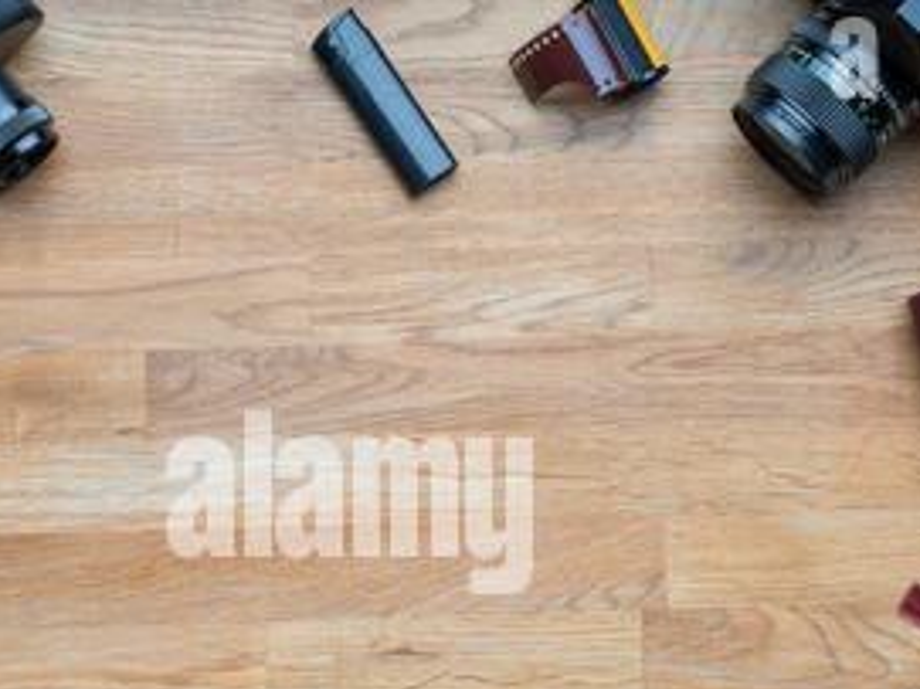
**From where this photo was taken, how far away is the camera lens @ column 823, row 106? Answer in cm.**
96.0

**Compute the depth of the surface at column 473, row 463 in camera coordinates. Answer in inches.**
39.4

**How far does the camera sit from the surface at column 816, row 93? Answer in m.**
0.960

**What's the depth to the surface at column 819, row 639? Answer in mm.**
990

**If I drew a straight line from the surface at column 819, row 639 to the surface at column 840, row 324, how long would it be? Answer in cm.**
14.1

